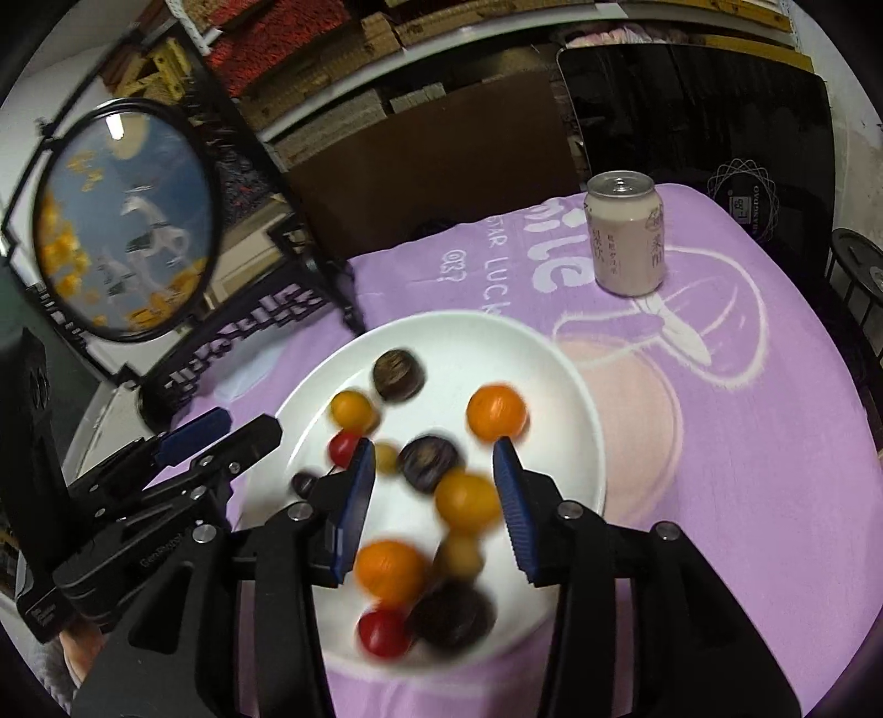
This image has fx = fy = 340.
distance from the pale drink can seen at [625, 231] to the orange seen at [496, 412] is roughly 15.7 cm
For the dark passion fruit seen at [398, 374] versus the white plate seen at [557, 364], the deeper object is the dark passion fruit.
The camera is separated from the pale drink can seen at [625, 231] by 20.1 cm.
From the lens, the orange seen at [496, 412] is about 18.8 cm away.
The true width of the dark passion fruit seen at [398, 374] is 3.9 cm.
